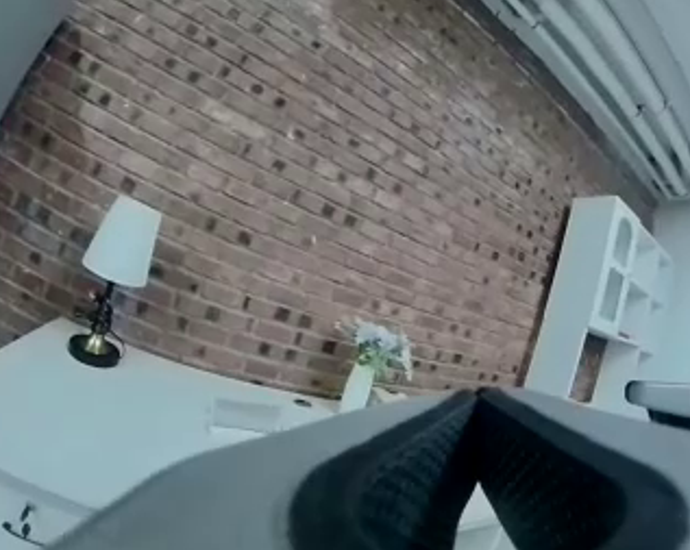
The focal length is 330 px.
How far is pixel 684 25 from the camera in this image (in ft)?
2.549

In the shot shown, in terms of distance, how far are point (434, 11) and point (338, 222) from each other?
0.975 metres

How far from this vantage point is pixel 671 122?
107.6cm

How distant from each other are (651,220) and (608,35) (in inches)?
67.98

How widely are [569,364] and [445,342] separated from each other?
56.8cm

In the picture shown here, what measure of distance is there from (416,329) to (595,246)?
926mm

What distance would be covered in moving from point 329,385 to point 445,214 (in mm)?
760

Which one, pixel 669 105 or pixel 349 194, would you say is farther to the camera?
pixel 669 105

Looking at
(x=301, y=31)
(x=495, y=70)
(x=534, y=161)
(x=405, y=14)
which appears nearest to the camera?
(x=301, y=31)

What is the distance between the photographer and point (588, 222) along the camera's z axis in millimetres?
1274

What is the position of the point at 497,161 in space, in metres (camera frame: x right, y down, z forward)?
(0.643, -0.503, 1.277)

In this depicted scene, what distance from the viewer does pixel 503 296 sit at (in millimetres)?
1368

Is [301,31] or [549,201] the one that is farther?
[549,201]

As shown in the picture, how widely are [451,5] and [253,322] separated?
1.473m

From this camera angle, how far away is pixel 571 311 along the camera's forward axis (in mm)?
1238

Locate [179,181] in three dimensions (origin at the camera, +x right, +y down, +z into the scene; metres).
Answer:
(-0.485, -0.250, 0.959)

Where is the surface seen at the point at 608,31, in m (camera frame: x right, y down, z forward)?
(1.041, -1.078, 0.865)

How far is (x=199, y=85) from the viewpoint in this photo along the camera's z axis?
930 mm

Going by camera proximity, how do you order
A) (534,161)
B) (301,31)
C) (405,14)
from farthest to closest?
(534,161) → (405,14) → (301,31)

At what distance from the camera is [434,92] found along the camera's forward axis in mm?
1144

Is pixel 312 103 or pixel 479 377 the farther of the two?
pixel 479 377

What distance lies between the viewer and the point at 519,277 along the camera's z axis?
138.6cm

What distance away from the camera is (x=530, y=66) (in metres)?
1.274
